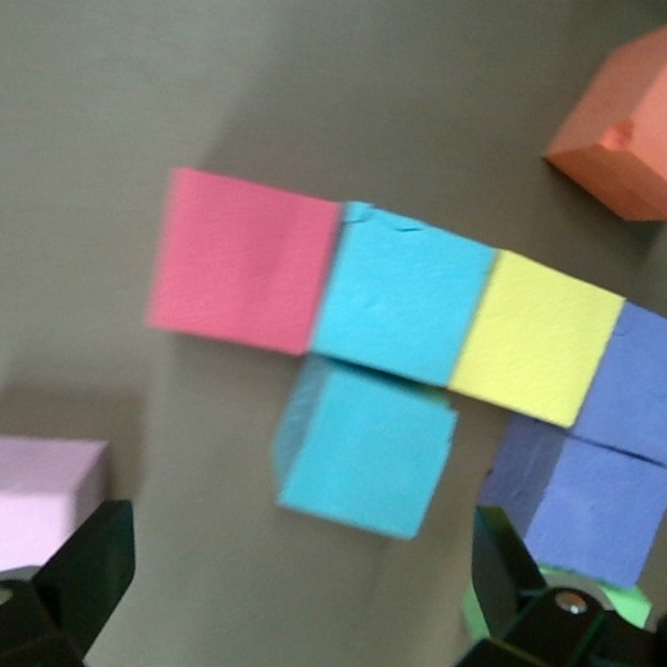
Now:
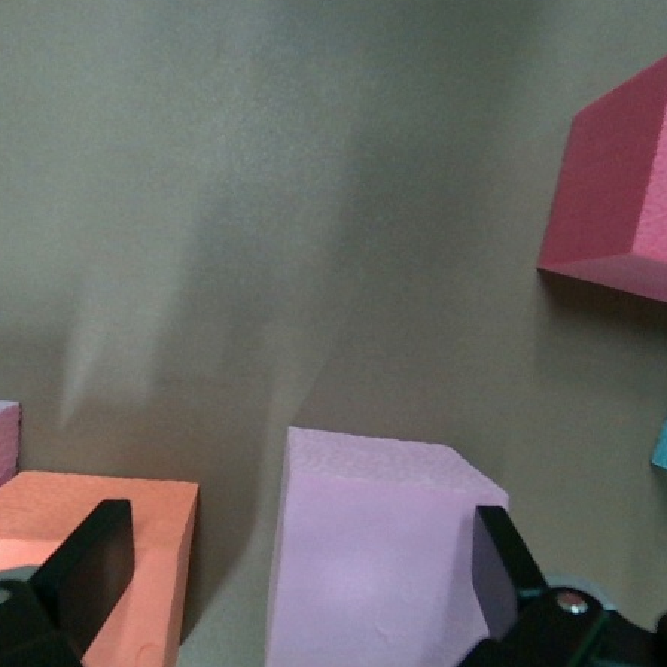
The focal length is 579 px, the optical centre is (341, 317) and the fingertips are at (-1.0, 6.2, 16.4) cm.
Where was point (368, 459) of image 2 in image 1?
out of view
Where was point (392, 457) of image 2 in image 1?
[24, 463]
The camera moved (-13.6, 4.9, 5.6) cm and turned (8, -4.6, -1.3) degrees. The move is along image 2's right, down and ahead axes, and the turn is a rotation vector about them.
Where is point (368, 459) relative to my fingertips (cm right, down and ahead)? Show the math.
Match in image 1: out of view, so can't triangulate
Depth by eye ≈ 17.8 cm
Right of the camera = (x - centre x) × depth / focal length = (368 - 341) × 17.8 / 579 = 0.8 cm
Down from the camera = (y - centre y) × depth / focal length = (459 - 317) × 17.8 / 579 = 4.4 cm
From the fingertips = (right, down, depth) - fingertips = (0.8, 4.4, 17.8) - (-1.0, 6.2, 16.4) = (1.8, -1.8, 1.4) cm
Between the fingers? no
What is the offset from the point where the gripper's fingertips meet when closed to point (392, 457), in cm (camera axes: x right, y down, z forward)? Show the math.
Match in image 1: (24, 463)
Lens distortion: small
Corrected for the turn = (24, 463) rotated by (-8, 4.6, 1.3) degrees = (65, 538)
Shift in x = 65 - 392 = -327 px
Pixels from centre = 65 - 341 = -276 px
Depth = (focal length × move right - pixels from centre × move ahead) / shift = (579 × (-13.6) - (-276) × 5.6) / (-327) = (-7874.4 - (-1545.6)) / (-327) = -6328.8 / (-327) = 19.4 cm
Right of the camera = (x - centre x) × depth / focal length = (392 - 341) × 19.4 / 579 = 1.7 cm
Down from the camera = (y - centre y) × depth / focal length = (457 - 317) × 19.4 / 579 = 4.7 cm
From the fingertips = (right, down, depth) - fingertips = (1.7, 4.7, 19.4) - (-1.0, 6.2, 16.4) = (2.7, -1.5, 3.0) cm
Between the fingers? no
